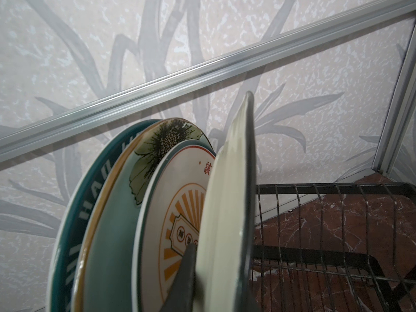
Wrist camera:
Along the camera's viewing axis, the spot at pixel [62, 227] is 8 centimeters out.
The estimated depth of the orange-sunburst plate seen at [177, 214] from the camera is 13 centimeters.
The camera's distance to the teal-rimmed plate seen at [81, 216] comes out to 9 centimeters.
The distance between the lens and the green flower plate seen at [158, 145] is 12 centimeters.
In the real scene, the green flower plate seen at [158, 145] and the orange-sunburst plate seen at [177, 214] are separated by 5 centimeters, point to point.
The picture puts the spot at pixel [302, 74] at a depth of 34 centimeters.
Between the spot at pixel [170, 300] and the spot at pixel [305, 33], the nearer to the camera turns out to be the spot at pixel [170, 300].
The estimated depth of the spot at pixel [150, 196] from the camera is 10 centimeters.
